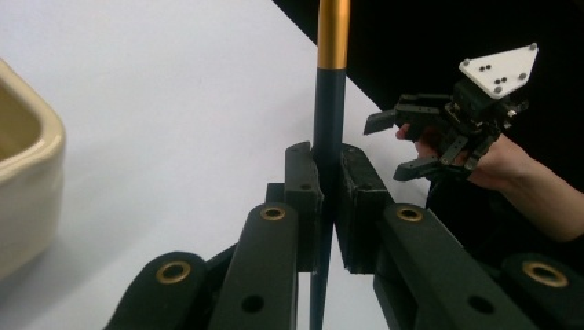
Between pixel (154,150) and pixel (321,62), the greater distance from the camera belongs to pixel (154,150).
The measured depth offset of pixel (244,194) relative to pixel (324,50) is 20.5 cm.
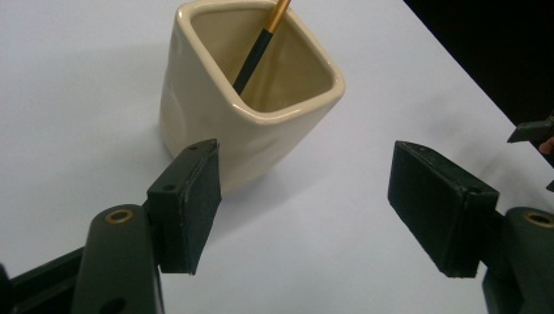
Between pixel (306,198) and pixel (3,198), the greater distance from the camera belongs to pixel (306,198).
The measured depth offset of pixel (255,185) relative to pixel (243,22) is 6.3 cm.
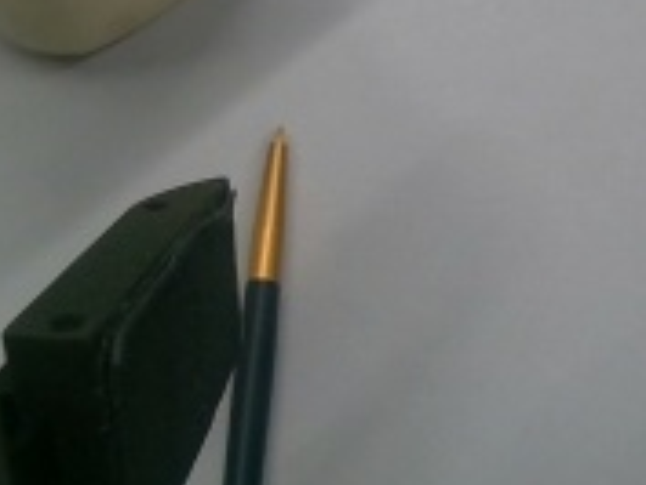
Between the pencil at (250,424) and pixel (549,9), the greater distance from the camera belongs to pixel (549,9).
